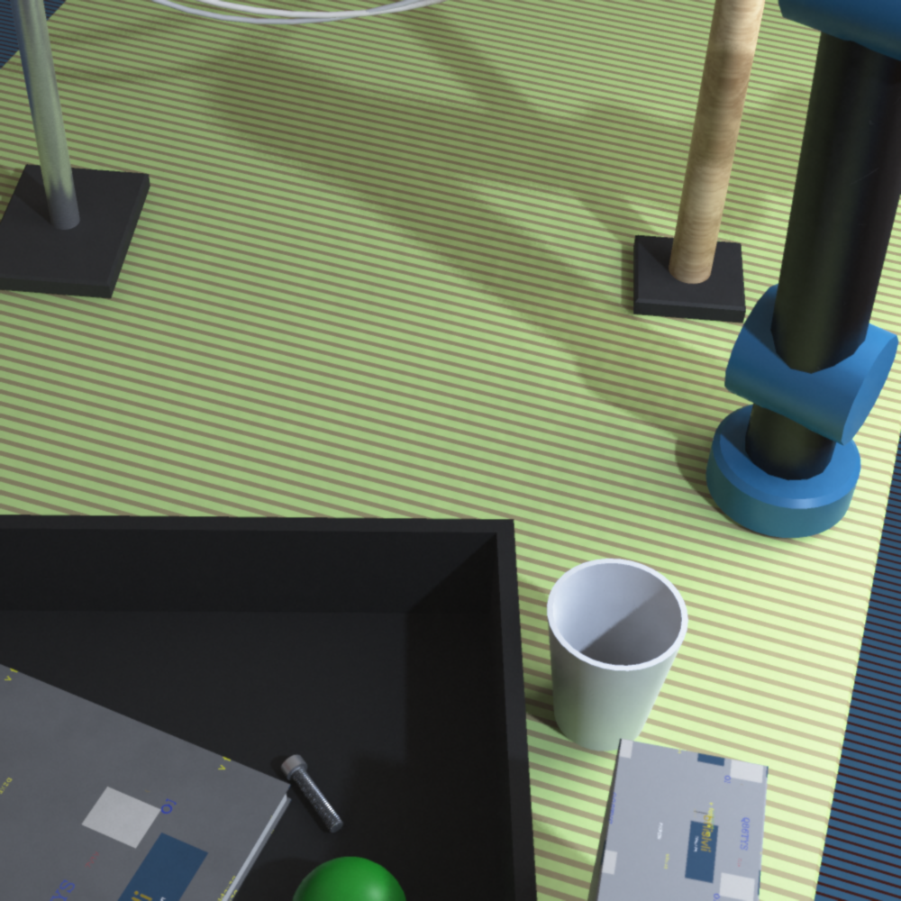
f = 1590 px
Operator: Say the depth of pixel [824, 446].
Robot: 94.1 centimeters
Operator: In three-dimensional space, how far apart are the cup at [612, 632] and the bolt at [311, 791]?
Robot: 18.4 centimeters
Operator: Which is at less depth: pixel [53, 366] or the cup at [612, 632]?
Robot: the cup at [612, 632]
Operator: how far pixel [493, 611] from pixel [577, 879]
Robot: 15.7 centimeters
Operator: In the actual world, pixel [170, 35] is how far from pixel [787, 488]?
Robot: 68.9 centimeters
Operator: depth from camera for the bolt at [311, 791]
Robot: 82.3 centimeters
